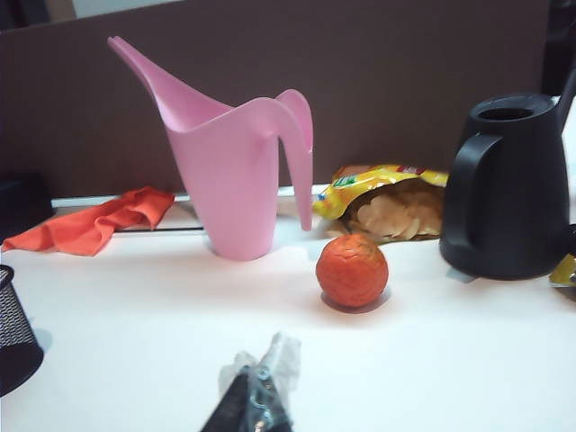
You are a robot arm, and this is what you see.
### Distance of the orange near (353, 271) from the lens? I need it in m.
I'd say 0.397m.

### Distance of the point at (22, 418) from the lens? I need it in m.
I'd say 0.344m.

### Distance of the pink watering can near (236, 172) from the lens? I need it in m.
I'd say 0.481m.

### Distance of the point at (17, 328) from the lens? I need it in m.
I'd say 0.408m.

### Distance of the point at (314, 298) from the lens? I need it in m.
I'd say 0.451m.

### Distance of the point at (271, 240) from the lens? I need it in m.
I'd say 0.567m.

